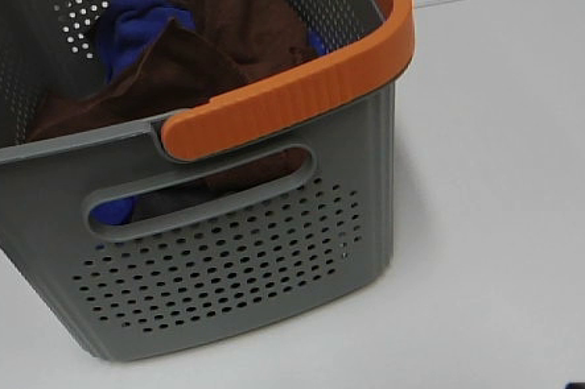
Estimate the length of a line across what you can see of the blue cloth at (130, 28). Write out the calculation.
Physical size ≈ 8.0 cm
Opposite edges: (98, 48), (171, 3)
Size in pixels = √((171 - 98)² + (48 - 3)²) = 86 px
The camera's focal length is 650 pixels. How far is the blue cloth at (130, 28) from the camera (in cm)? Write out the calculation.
Distance from the camera = focal length × physical size / size in pixels = 650 × 8.0 / 86 = 60.5 cm
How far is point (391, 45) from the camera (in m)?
0.31
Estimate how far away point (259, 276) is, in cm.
39.9
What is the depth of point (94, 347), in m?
0.42
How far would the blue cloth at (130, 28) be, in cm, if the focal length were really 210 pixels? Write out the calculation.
Distance from the camera = focal length × physical size / size in pixels = 210 × 8.0 / 86 = 19.5 cm
